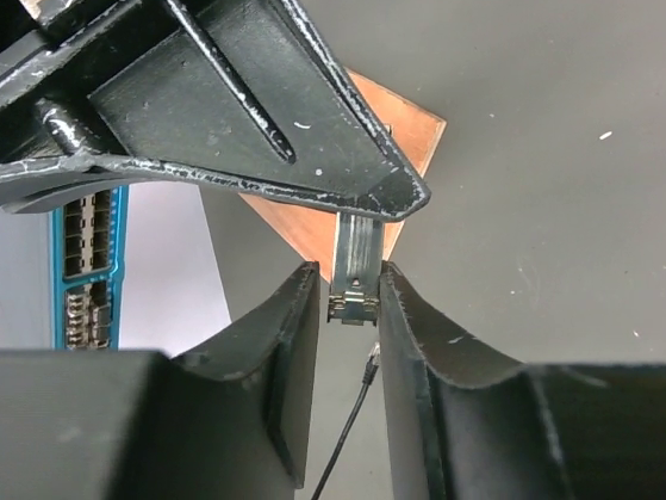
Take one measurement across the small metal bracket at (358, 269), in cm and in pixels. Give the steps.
Physical span ~ 1.3 cm
Opposite edges: (333, 267), (380, 271)
Span in the image = sqrt((380 - 333)**2 + (271 - 267)**2) = 47 px
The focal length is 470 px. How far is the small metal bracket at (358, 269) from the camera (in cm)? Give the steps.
Depth = focal length * physical span / span in the image = 470 * 1.3 / 47 = 13.0 cm
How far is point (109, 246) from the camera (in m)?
0.289
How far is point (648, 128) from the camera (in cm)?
30.9
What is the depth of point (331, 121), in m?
0.119
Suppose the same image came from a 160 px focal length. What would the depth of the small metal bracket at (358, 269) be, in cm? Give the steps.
Depth = focal length * physical span / span in the image = 160 * 1.3 / 47 = 4.4 cm
